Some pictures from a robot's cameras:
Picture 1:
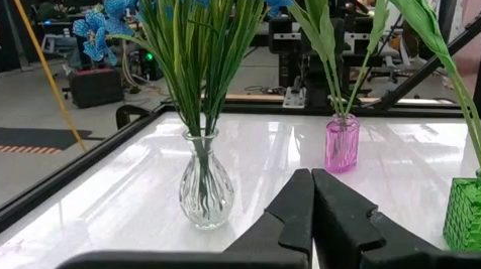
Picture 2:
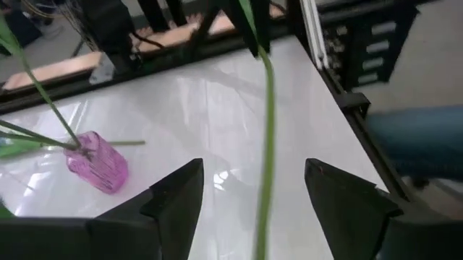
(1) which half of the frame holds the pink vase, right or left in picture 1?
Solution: right
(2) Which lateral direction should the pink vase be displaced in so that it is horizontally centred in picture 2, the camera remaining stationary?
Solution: right
